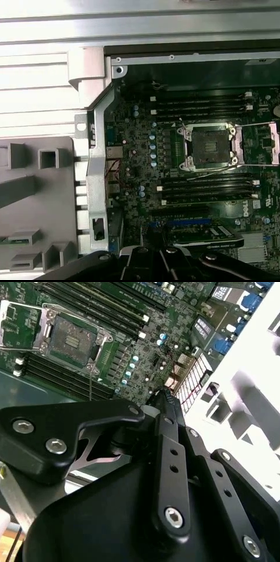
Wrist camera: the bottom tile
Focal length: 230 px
Input: More than 50 cm between the camera and the socket at (x=72, y=337)? (Y/N)
Output: N
Input: The point at (x=242, y=312) is how far from the camera?
Output: 19.9 cm
Input: How far is the point at (x=171, y=452) from me, looking through this camera?
Output: 9.8 cm
Input: Which object has the greater depth, the point at (x=169, y=359) or the point at (x=1, y=444)?
Output: the point at (x=169, y=359)
Input: From the camera's point of view, is the point at (x=107, y=516) or the point at (x=278, y=308) farther away?
Output: the point at (x=278, y=308)
